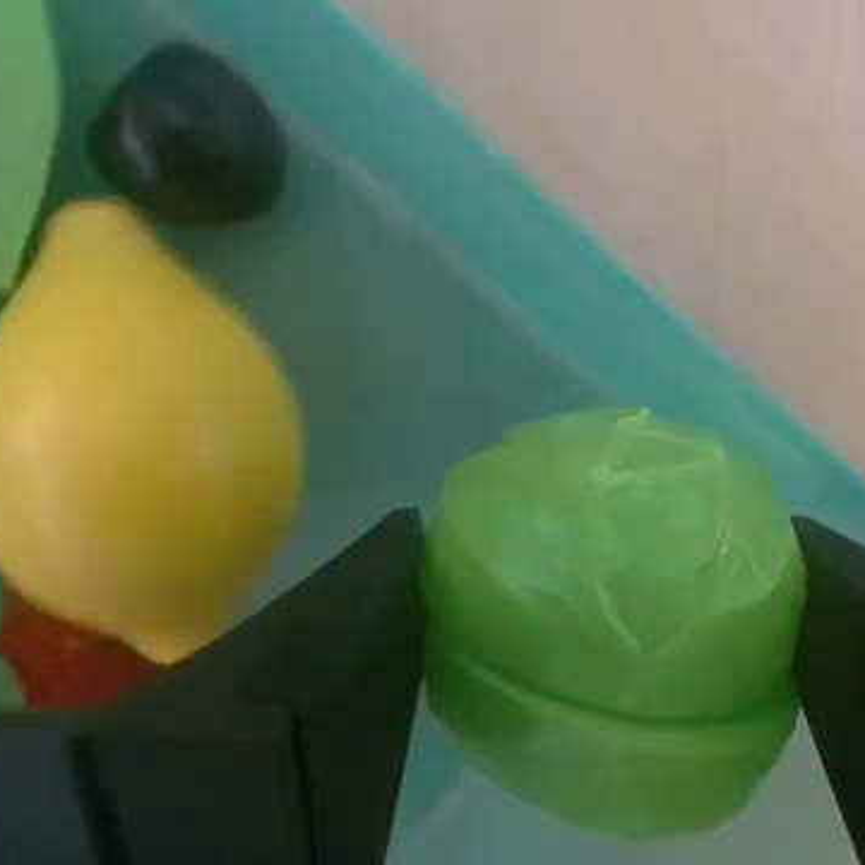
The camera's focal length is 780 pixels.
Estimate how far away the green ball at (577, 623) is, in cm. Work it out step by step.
Actual size ≈ 4.2 cm
Edges: (431, 623), (798, 623)
Size in pixels = 798 − 431 = 367 px
Distance = focal length × actual size / size in pixels = 780 × 4.2 / 367 = 8.9 cm
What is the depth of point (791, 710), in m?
0.091
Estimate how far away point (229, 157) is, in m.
0.109
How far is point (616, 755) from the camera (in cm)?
8.3
